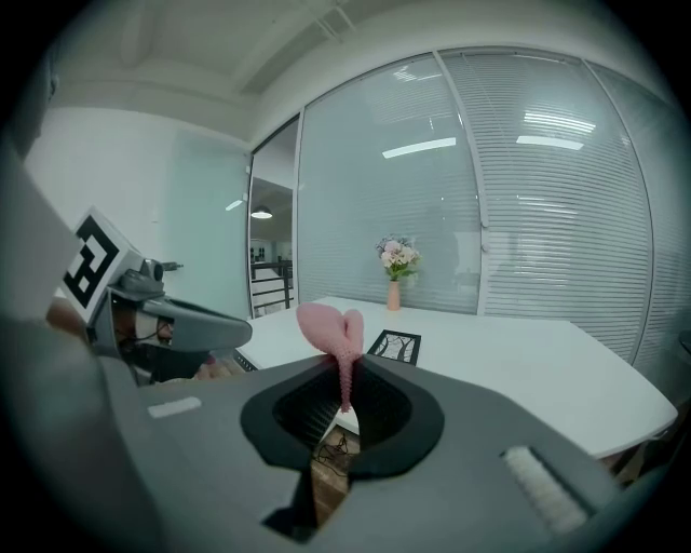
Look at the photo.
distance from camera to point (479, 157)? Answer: 480 mm
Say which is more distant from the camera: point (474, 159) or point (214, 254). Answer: point (214, 254)
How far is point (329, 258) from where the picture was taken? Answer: 962 mm
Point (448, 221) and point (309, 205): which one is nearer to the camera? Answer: point (448, 221)
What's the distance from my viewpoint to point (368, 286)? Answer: 837 mm
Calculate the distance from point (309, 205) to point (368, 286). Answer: 663 mm
